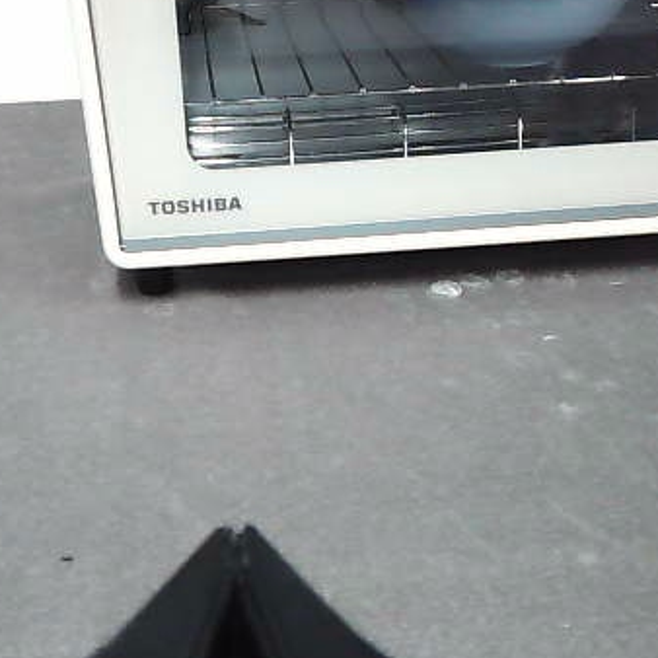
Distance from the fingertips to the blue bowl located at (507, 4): 0.31 m.
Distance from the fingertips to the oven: 0.30 m.
